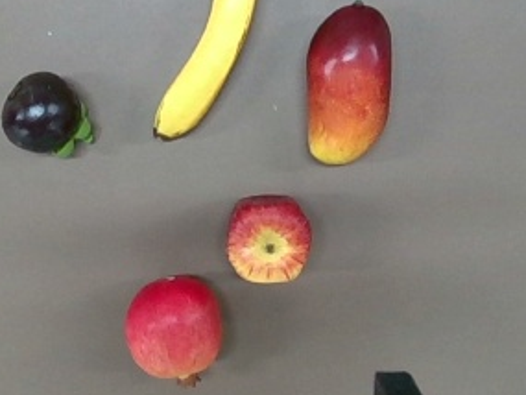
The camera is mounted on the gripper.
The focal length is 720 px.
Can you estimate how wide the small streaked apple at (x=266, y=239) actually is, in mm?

61mm

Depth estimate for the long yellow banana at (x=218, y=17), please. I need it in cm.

53.8cm

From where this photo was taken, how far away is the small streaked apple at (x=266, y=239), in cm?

52.8cm

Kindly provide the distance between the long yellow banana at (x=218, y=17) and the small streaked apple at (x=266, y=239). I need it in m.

0.169m

